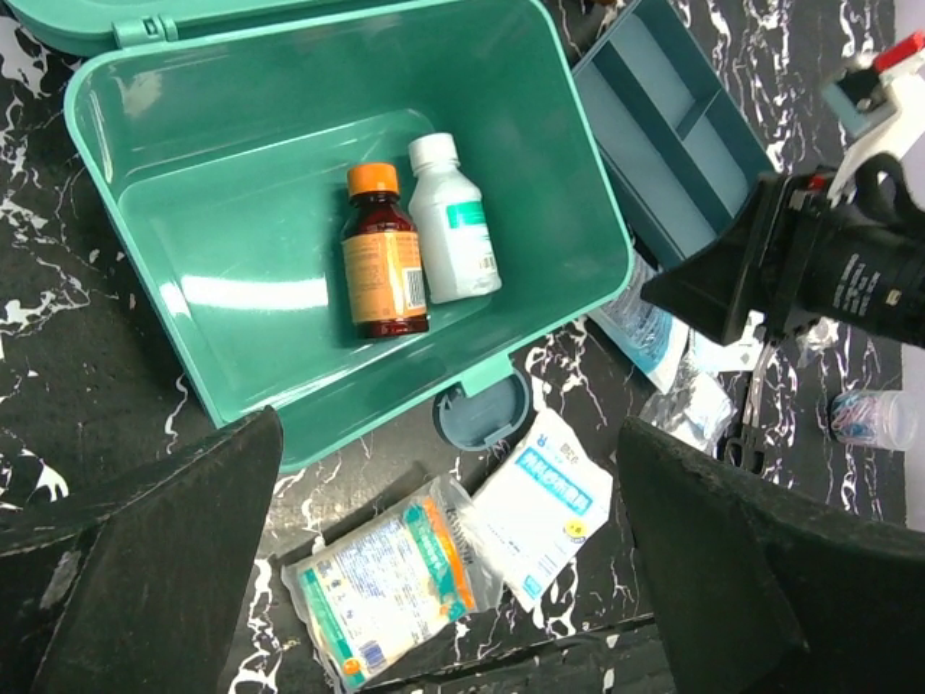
Name the object, the white packet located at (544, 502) or the brown bottle located at (380, 242), that is farther from the gripper's fingertips.
Answer: white packet
After the gripper moves 8 cm in its pointing direction, are the fingertips short of the point level with the white bottle located at (460, 266)? (Y/N)
Answer: Y
